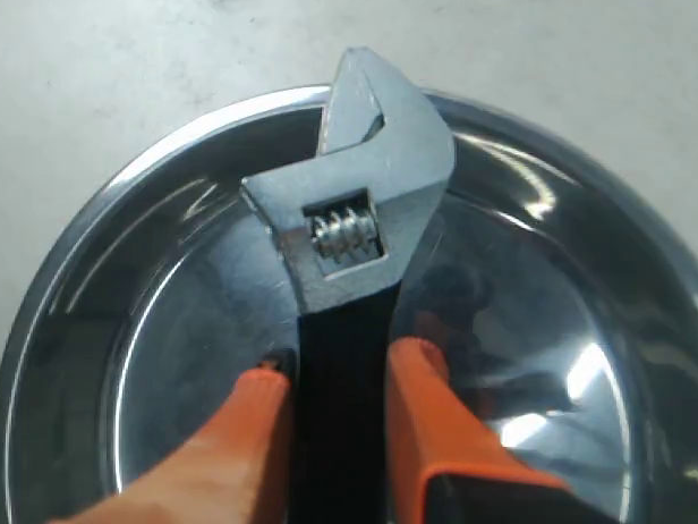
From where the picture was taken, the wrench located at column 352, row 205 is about 4.2 in away.
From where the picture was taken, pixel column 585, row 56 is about 8.1 in away.
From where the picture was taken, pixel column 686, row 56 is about 7.9 in away.
